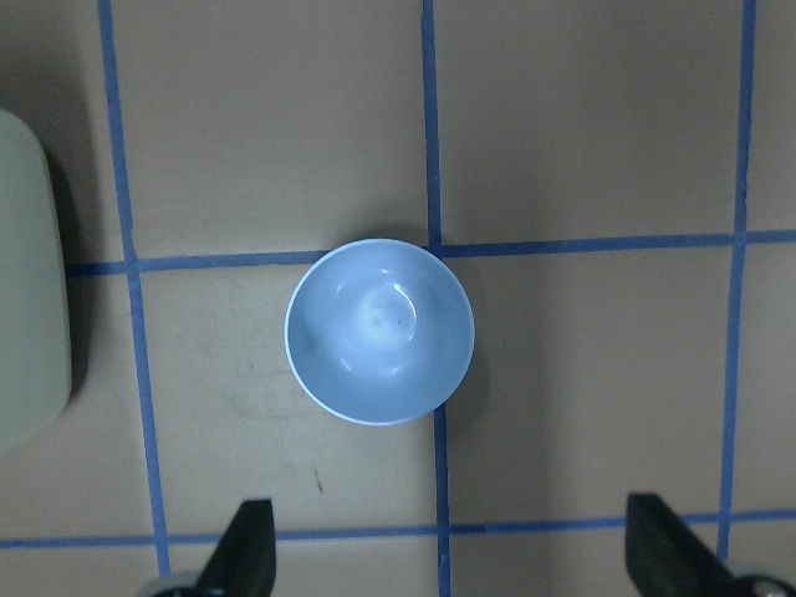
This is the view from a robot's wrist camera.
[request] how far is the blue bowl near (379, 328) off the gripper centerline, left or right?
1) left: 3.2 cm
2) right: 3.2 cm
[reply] 1)
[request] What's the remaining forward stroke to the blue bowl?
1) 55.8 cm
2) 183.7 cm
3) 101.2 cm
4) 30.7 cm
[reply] 4)
